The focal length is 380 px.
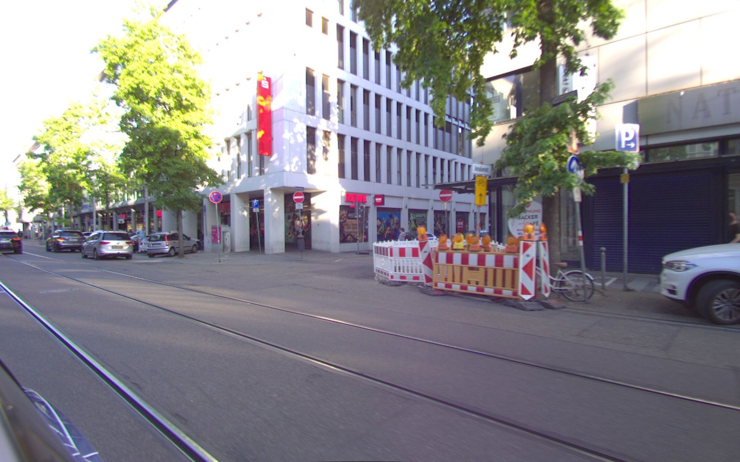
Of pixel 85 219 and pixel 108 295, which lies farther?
pixel 85 219

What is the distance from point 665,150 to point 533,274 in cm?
676

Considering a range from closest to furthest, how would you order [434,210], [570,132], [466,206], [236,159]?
[570,132] < [236,159] < [434,210] < [466,206]

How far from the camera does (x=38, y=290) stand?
9.99 metres

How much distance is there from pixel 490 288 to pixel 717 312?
11.6ft

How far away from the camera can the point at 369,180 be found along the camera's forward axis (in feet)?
89.2

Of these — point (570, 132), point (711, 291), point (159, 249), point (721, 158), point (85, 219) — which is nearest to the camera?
point (711, 291)

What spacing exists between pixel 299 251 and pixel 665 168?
18.9 m

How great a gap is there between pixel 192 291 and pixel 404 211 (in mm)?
21879

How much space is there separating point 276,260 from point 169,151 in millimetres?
9270

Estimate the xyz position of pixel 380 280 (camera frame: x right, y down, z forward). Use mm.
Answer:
(491, 1490, 11562)

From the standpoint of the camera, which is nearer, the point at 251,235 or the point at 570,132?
the point at 570,132

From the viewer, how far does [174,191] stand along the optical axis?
72.1 feet

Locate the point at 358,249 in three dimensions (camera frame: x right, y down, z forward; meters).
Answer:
(-0.39, 1.33, 26.34)

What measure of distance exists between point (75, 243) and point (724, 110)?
38.0 m

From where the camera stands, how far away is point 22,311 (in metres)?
7.21

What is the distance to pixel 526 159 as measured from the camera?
802 centimetres

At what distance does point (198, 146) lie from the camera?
22552 millimetres

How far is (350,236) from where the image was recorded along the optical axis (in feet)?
85.0

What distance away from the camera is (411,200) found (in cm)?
3087

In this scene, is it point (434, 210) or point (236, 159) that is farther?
point (434, 210)

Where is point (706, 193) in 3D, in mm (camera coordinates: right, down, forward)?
(9088, -945, 10214)

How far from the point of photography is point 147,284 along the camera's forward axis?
10.8 meters
